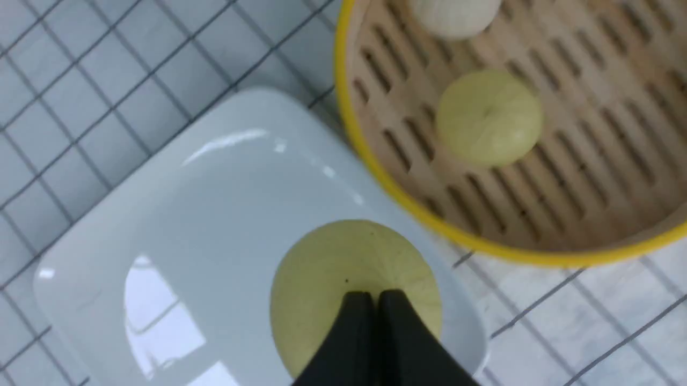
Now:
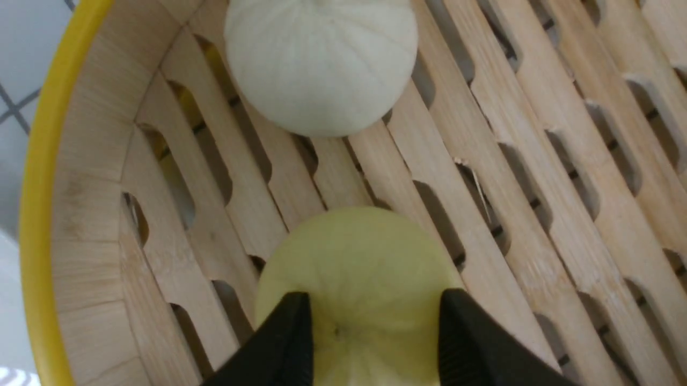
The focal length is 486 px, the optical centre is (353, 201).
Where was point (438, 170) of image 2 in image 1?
[517, 54]
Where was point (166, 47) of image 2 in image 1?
out of view
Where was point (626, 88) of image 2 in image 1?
[618, 2]
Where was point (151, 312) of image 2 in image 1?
[368, 138]
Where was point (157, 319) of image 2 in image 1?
[371, 142]
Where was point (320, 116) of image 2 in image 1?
[460, 24]
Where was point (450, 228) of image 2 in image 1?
[524, 85]
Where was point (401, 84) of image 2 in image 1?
[498, 7]
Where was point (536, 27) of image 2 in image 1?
out of view
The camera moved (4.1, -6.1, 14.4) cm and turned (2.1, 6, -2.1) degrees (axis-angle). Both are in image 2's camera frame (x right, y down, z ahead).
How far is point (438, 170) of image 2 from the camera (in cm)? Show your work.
Same point in image 1: (517, 54)
Lens distortion: small
With the camera's turn undone = (517, 54) rotated by (-2.1, -6, 2.1) degrees = (465, 82)
Shift in y = 82 - 170 = -88 px
Pixels from centre = 82 - 201 = -119 px
Depth = (focal length * move down - pixels from centre * move ahead) / shift = (486 * (-6.1) - (-119) * 14.4) / (-88) = (-2964.6 - (-1713.6)) / (-88) = -1251 / (-88) = 14.2 cm
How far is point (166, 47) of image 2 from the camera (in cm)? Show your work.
Same point in image 1: out of view, so can't triangulate
Estimated depth: about 15.5 cm
